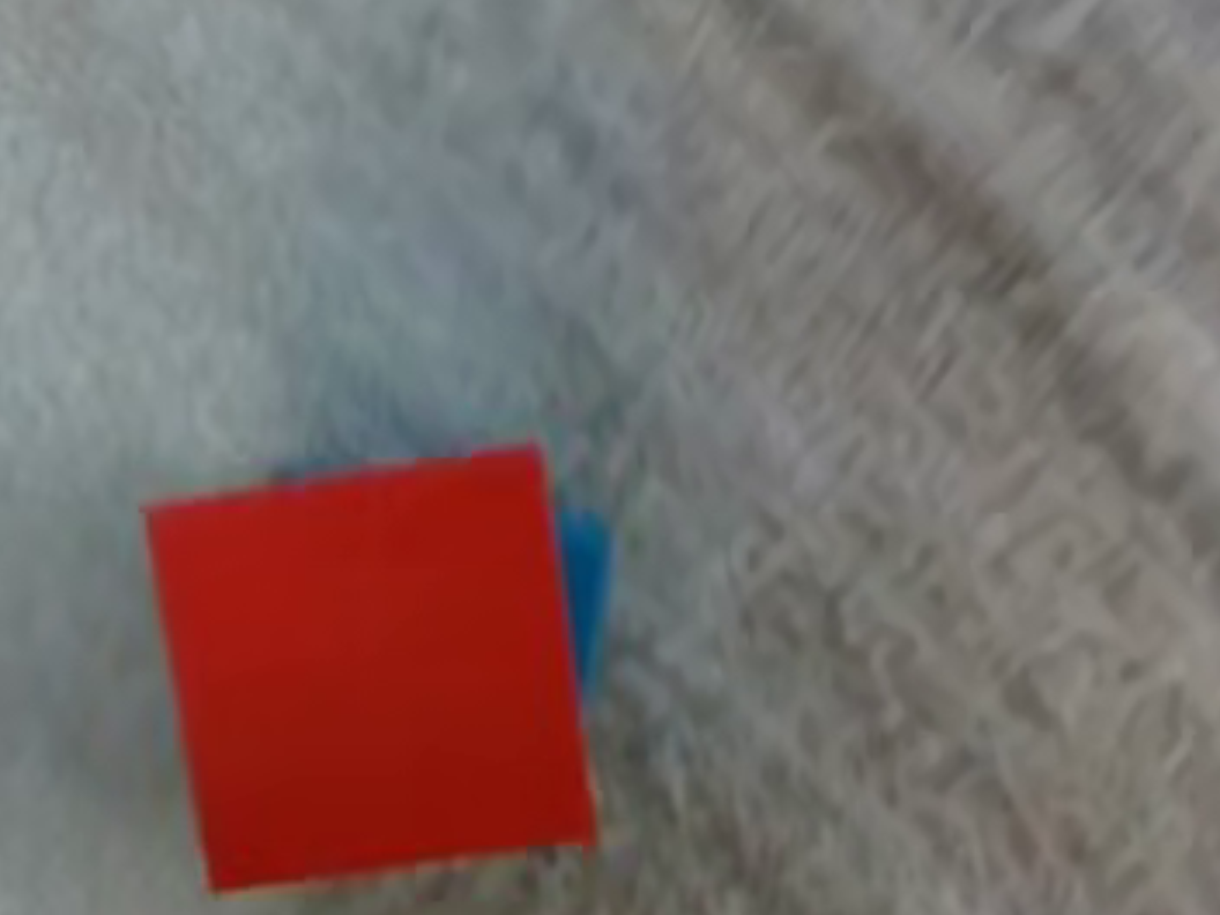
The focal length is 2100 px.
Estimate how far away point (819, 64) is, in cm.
25.7
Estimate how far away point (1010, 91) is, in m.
0.26
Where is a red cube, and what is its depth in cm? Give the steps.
Pixel: (369, 663)
Edges: (343, 476), (399, 863)
Apparent span = sqrt((399 - 343)**2 + (863 - 476)**2) = 391 px
Actual span ~ 4.1 cm
Depth = focal length * actual span / apparent span = 2100 * 4.1 / 391 = 22.0 cm
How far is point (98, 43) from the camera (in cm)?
25.8
